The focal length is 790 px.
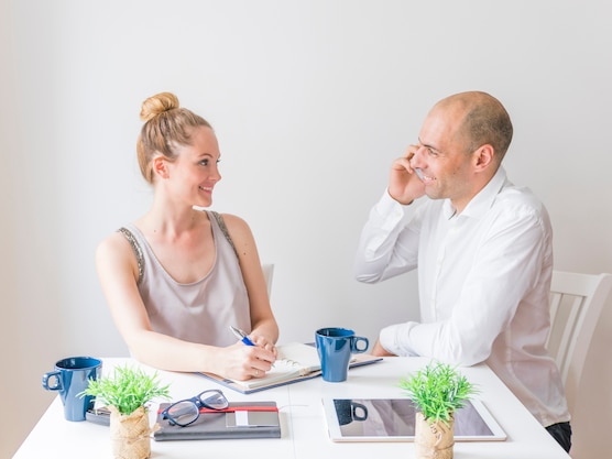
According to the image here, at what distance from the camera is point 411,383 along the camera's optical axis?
3.95 feet

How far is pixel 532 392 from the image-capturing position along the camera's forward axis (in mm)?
1955

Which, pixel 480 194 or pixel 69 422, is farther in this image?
pixel 480 194

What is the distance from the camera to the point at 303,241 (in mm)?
2463

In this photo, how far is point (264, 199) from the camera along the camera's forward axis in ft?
7.98

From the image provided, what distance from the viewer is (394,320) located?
2529 millimetres

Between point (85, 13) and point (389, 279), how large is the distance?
3.96 ft

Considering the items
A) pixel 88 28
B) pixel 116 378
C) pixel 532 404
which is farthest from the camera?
pixel 88 28

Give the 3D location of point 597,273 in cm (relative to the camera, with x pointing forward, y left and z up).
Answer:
(251, -93, -14)

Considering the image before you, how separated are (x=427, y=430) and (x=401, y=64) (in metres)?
1.50

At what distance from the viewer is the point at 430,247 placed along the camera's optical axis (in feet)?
7.17

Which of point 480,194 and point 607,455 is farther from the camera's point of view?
point 607,455

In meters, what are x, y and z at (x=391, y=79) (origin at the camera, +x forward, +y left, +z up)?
(2.41, -0.26, 0.46)

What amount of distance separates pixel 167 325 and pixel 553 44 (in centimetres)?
146

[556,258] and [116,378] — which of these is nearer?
[116,378]

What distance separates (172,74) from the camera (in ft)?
7.73

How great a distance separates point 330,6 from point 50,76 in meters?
0.86

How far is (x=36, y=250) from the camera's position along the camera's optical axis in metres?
2.38

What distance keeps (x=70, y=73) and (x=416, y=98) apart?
1.04 metres

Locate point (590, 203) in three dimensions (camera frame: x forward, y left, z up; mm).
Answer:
(2489, -901, 84)

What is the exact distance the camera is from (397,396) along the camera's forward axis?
1.45 meters

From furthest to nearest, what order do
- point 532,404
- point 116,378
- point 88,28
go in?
1. point 88,28
2. point 532,404
3. point 116,378

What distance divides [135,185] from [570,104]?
136cm
